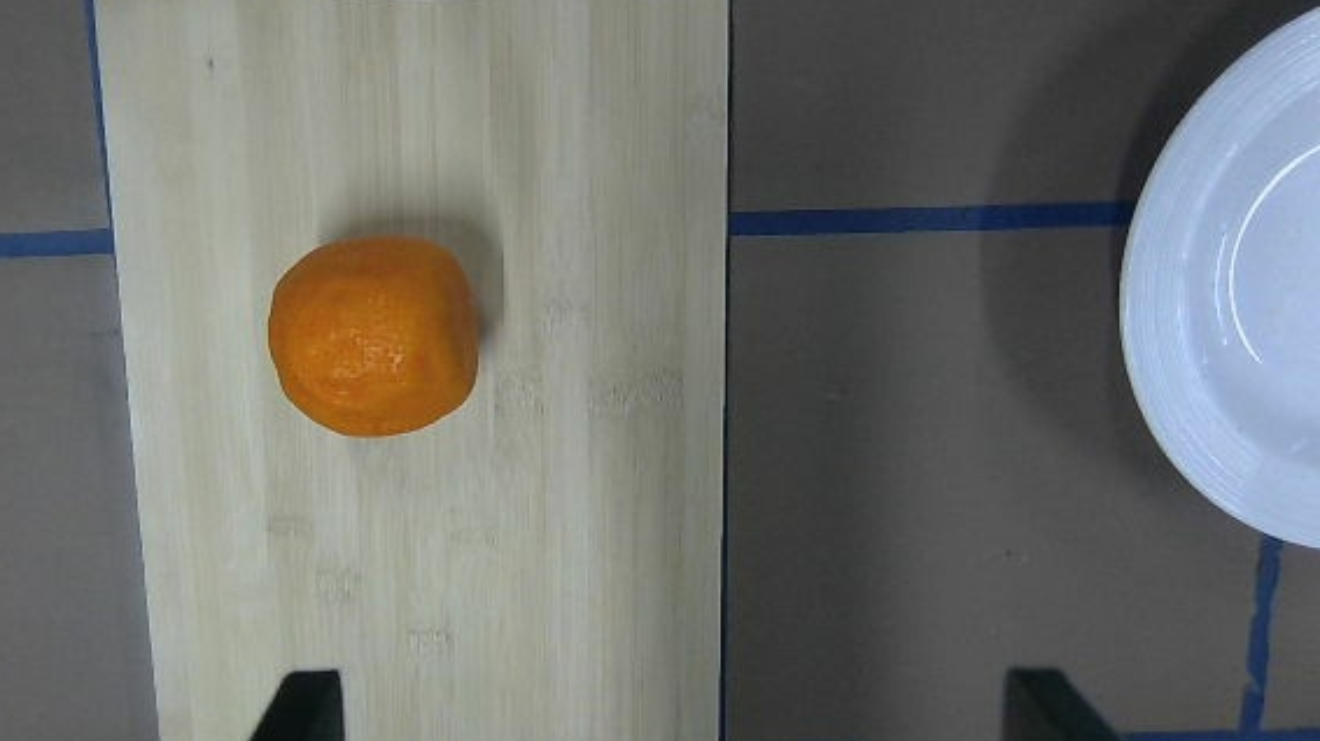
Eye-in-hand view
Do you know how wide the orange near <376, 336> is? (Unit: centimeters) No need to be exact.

7 centimeters

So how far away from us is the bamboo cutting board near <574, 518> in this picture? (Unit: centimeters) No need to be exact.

45 centimeters

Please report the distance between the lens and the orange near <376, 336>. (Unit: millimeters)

362 millimeters

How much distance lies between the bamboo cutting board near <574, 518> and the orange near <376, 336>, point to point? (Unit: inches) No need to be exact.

5 inches

